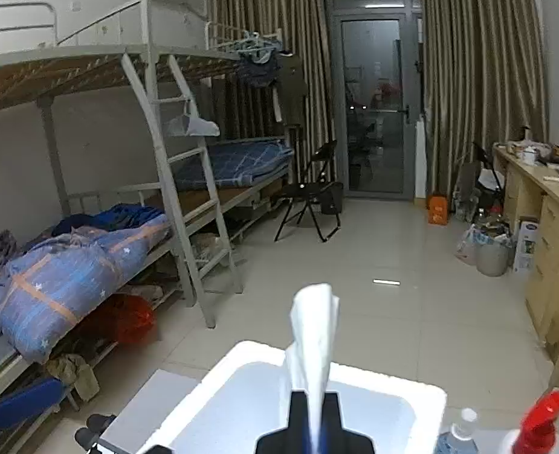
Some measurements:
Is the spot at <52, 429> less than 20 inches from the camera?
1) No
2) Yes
1

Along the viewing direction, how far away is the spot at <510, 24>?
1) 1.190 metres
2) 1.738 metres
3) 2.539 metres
3

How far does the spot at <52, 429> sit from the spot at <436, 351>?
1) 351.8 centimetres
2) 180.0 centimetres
2

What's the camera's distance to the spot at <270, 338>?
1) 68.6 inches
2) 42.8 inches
1

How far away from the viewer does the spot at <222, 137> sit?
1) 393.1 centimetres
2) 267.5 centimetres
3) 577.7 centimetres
1

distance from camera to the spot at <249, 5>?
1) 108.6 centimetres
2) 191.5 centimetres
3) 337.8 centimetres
3

